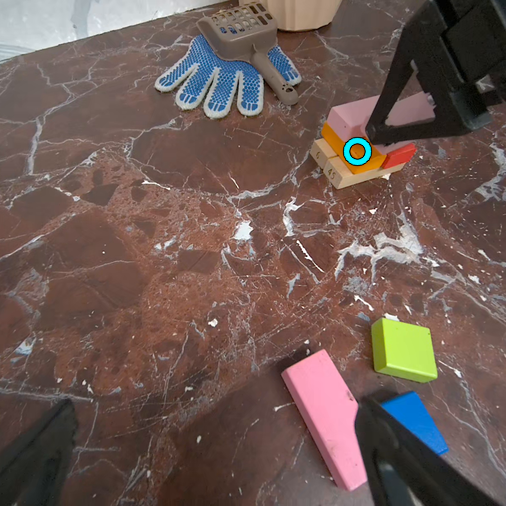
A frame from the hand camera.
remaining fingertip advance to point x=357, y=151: 19.6 cm
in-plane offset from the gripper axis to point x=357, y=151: 12.7 cm right; 5.0 cm up
